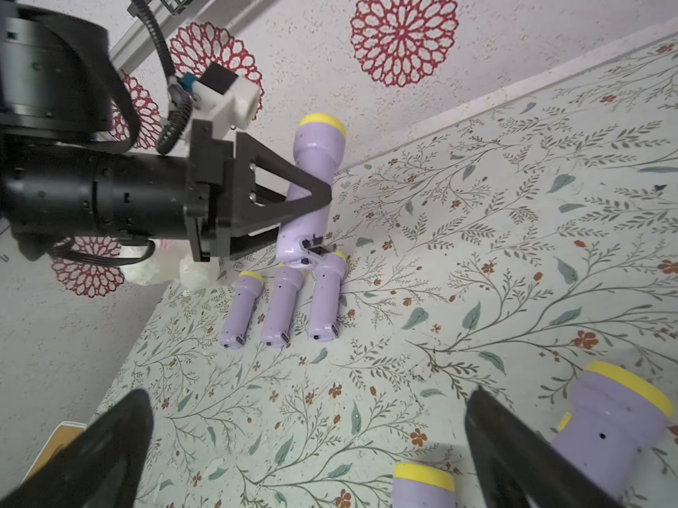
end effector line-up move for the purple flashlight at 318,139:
0.5 cm to the right, then 3.3 cm up
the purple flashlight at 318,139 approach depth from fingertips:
19.6 cm
